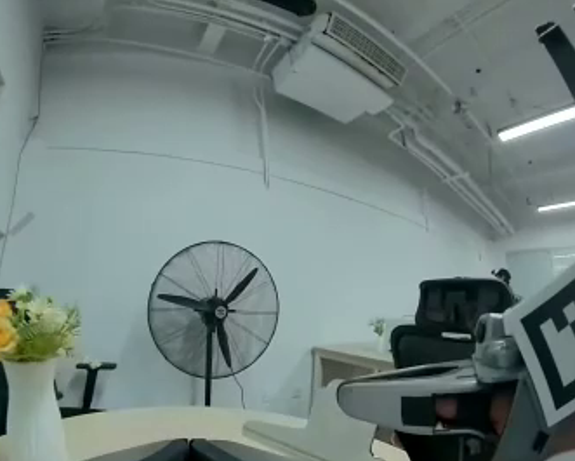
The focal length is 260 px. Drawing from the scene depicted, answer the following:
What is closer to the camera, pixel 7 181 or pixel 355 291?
pixel 7 181

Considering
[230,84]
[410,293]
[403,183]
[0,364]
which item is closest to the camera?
[0,364]

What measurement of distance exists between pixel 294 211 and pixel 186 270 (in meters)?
1.295

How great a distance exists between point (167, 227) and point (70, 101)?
122.8 centimetres

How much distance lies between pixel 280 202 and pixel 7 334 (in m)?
2.245

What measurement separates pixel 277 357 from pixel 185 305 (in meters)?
1.022

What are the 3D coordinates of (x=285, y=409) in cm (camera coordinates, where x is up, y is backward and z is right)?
(-145.8, -191.2, 8.1)

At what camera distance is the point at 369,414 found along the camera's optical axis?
15.1 centimetres

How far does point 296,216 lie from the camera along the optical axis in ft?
7.993

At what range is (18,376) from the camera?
6.86 inches

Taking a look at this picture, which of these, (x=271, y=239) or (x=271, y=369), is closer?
(x=271, y=369)

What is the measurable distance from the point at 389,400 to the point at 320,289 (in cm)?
230.8

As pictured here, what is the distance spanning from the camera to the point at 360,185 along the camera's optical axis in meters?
3.153

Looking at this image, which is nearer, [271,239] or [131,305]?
[131,305]

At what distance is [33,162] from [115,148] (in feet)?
1.884

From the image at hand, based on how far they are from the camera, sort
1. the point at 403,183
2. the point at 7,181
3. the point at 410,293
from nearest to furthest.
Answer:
the point at 7,181 < the point at 410,293 < the point at 403,183

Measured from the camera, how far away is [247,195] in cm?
217.7

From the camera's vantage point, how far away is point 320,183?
2751mm

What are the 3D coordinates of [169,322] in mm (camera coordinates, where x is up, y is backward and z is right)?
(-480, -1243, -616)

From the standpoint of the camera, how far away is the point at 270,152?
2.461 m

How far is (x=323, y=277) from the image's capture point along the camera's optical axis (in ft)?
8.088

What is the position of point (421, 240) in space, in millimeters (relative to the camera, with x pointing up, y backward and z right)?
(-73, -3797, 1842)

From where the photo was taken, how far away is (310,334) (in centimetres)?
222.3
